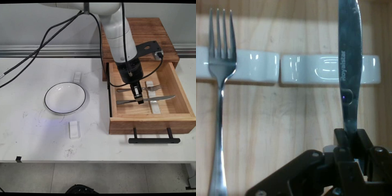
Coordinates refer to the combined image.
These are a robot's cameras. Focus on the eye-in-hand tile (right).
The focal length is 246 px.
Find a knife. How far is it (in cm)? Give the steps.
Position in the image: (349, 61)
Opposite edges: (338, 70), (361, 70)
Size in the image = 361 - 338 = 23 px
Real size: about 1.5 cm
Distance from the camera = focal length * real size / size in the image = 246 * 1.5 / 23 = 16.0 cm
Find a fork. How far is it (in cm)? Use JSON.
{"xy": [219, 93], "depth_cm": 25.8}
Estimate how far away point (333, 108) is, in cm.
28.4
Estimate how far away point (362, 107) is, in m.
0.289
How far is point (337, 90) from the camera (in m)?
0.287
